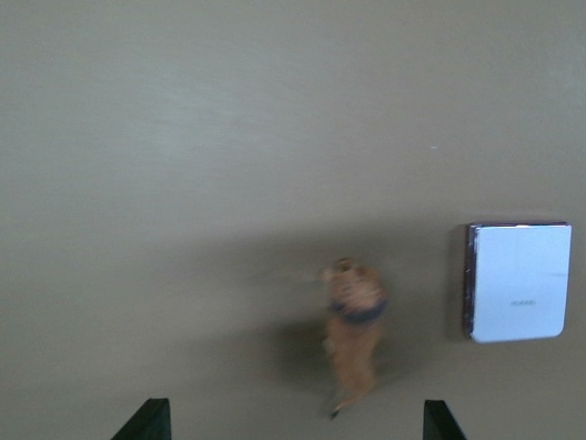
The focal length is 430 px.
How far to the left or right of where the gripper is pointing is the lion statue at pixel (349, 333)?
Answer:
Right by 2.6 cm.
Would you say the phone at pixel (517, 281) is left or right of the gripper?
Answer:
Right.
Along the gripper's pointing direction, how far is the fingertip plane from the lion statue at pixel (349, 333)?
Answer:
Roughly 12.3 cm.
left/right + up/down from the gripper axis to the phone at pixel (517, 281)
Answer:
Right by 15.1 cm; up by 2.4 cm.
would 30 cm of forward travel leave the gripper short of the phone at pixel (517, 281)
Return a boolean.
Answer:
False
